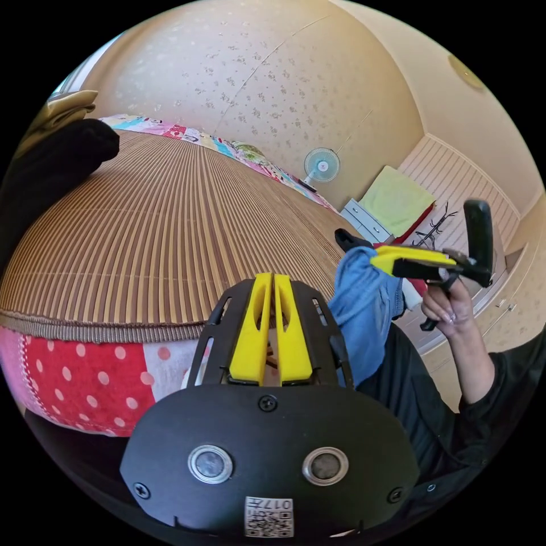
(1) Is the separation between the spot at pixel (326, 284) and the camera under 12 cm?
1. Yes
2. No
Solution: 2. No
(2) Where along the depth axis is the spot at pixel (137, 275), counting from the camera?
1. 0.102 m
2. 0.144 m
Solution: 1. 0.102 m
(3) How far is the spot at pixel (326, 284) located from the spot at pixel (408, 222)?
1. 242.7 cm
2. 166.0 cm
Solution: 1. 242.7 cm
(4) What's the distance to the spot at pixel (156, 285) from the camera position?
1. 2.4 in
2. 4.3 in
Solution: 2. 4.3 in
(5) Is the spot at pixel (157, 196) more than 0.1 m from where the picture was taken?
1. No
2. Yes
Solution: 2. Yes
